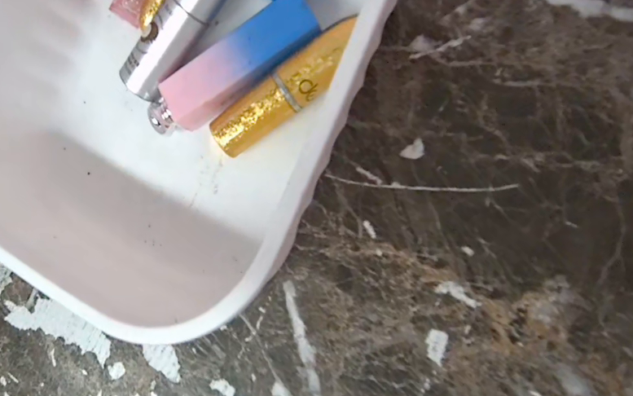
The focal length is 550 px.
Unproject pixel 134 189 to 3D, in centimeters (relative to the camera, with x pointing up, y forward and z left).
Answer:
(0.4, 25.3, 8.7)

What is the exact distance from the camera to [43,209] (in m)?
0.236

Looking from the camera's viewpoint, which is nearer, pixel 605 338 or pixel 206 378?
pixel 605 338

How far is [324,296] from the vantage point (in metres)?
0.233

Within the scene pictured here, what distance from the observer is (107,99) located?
0.260 m

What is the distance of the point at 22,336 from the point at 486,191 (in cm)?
22.3

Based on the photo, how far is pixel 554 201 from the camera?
0.223 m

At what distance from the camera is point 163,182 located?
25.0 centimetres

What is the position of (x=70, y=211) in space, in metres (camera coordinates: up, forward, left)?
(-0.006, 0.250, 0.120)

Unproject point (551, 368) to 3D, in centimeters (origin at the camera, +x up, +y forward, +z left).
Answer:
(-5.3, 21.8, -7.3)

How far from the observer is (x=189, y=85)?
9.09 inches

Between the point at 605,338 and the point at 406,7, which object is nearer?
the point at 605,338

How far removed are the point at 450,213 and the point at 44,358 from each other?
0.648ft

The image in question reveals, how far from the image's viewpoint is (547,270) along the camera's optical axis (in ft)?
0.726

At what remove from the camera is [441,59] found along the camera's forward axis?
0.235 metres

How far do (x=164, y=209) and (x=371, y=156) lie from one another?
0.093 meters

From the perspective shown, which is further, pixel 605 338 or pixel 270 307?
pixel 270 307

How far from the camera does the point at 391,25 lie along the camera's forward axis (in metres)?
0.240

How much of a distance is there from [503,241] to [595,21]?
77 mm

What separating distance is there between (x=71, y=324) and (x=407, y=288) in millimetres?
157

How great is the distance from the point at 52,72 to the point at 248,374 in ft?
0.544
